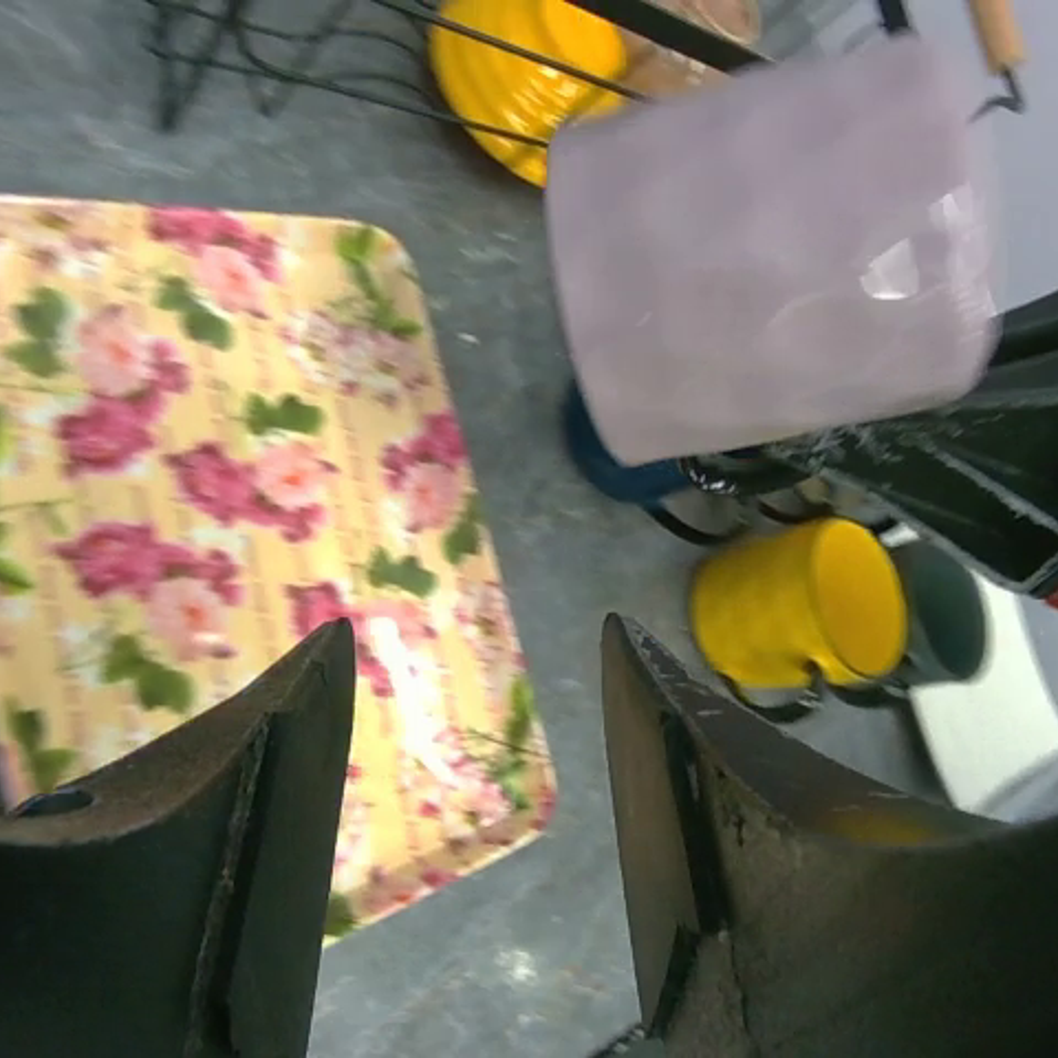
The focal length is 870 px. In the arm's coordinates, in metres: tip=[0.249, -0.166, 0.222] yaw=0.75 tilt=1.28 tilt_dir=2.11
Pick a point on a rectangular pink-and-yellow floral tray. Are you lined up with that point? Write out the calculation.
Rectangular pink-and-yellow floral tray: at (190, 419)
Where the gripper would land if lowered vertically: (152, 742)
Offset right in the image ≈ -0.002 m
Offset up in the image ≈ 0.125 m
Image right, in the arm's axes = (cos(yaw), sin(yaw)) = (cos(0.75), sin(0.75)) = (0.732, 0.682)
Image up, in the arm's axes = (-sin(yaw), cos(yaw)) = (-0.682, 0.732)
Move = offset right * image right + offset up * image up = -0.002 * (0.732, 0.682) + 0.125 * (-0.682, 0.732) = (-0.087, 0.090) m
New position = tip + move = (0.249, -0.166) + (-0.087, 0.090) = (0.162, -0.076) m
Distance to move = sqrt((-0.087)^2 + 0.090^2) = 0.125 m
Lined up (within 0.02 m)? 0.125 >= 0.02, so no
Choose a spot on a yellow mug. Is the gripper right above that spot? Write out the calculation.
Yellow mug: at (796, 605)
Where the gripper would land if lowered vertically: (152, 742)
Offset right in the image ≈ 0.292 m
Offset up in the image ≈ 0.078 m
Image right, in the arm's axes = (cos(yaw), sin(yaw)) = (cos(0.75), sin(0.75)) = (0.732, 0.682)
Image up, in the arm's axes = (-sin(yaw), cos(yaw)) = (-0.682, 0.732)
Move = offset right * image right + offset up * image up = 0.292 * (0.732, 0.682) + 0.078 * (-0.682, 0.732) = (0.161, 0.256) m
New position = tip + move = (0.249, -0.166) + (0.161, 0.256) = (0.410, 0.090) m
Distance to move = sqrt(0.161^2 + 0.256^2) = 0.302 m
Lined up (within 0.02 m)? 0.302 >= 0.02, so no
